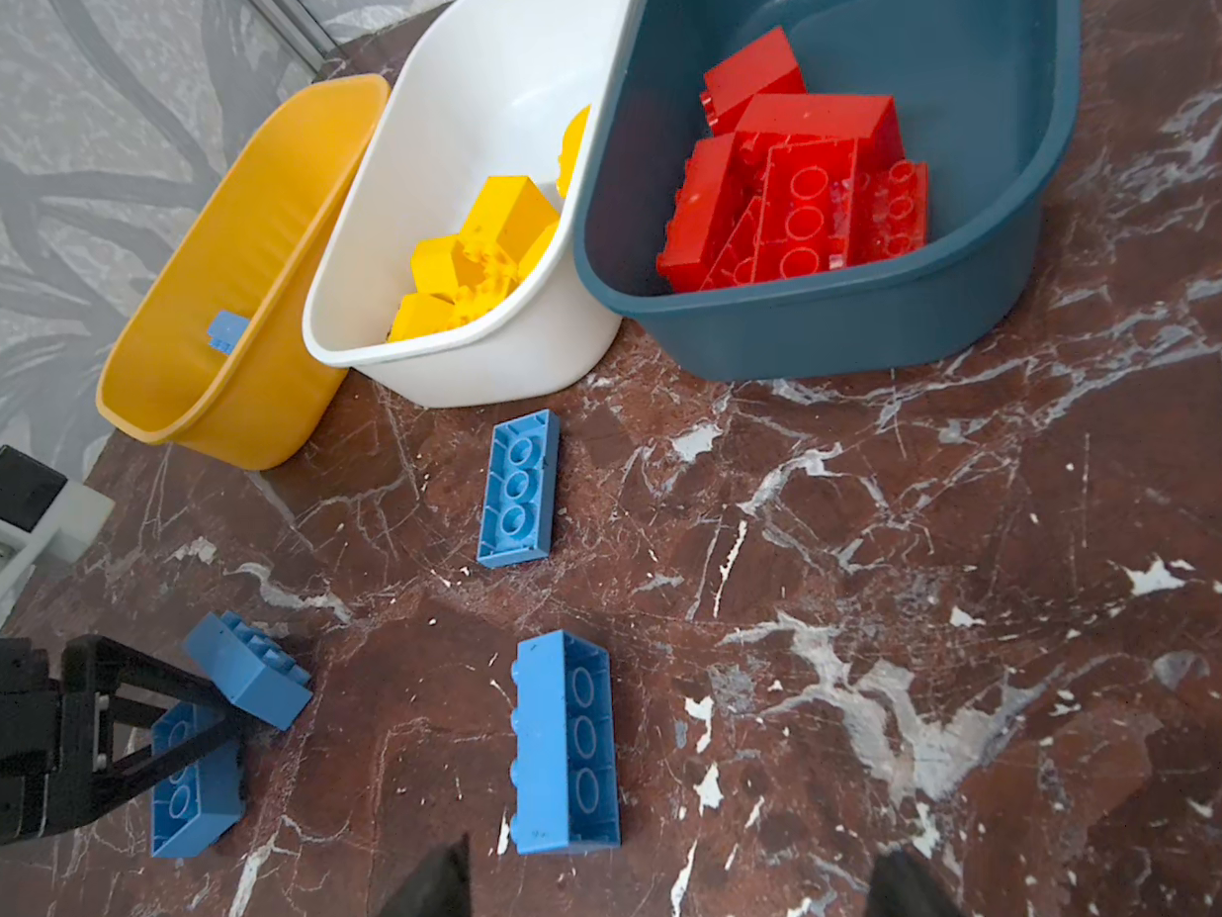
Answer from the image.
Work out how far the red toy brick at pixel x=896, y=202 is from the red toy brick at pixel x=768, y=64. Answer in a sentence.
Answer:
The distance from the red toy brick at pixel x=896, y=202 to the red toy brick at pixel x=768, y=64 is 99 mm.
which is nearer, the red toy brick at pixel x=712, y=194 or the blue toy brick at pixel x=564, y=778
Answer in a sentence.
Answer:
Comparing the red toy brick at pixel x=712, y=194 and the blue toy brick at pixel x=564, y=778, the smaller distance from the camera belongs to the blue toy brick.
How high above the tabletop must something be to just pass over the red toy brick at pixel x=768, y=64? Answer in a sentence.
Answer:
Measured up from the tabletop, the highest point of the red toy brick at pixel x=768, y=64 is at 35 mm.
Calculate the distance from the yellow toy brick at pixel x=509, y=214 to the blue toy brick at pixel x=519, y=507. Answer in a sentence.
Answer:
The distance of the yellow toy brick at pixel x=509, y=214 from the blue toy brick at pixel x=519, y=507 is about 150 mm.
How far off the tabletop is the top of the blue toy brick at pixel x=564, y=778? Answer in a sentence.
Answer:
Measured up from the tabletop, the highest point of the blue toy brick at pixel x=564, y=778 is at 32 mm.
